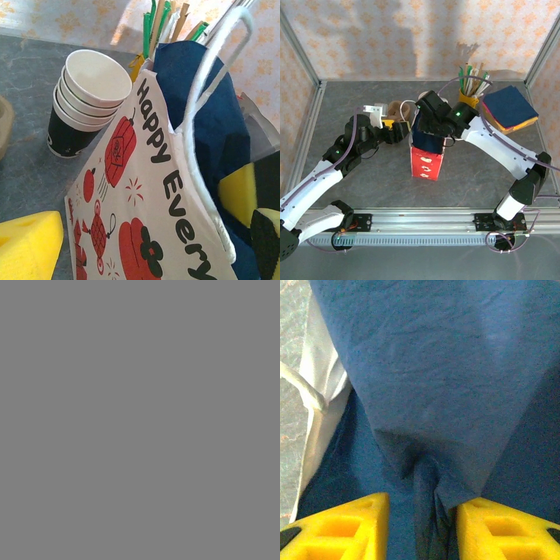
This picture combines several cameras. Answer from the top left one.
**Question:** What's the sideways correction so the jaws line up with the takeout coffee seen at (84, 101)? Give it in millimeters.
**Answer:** left by 83

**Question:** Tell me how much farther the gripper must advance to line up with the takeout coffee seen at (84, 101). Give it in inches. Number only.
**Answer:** 7.9

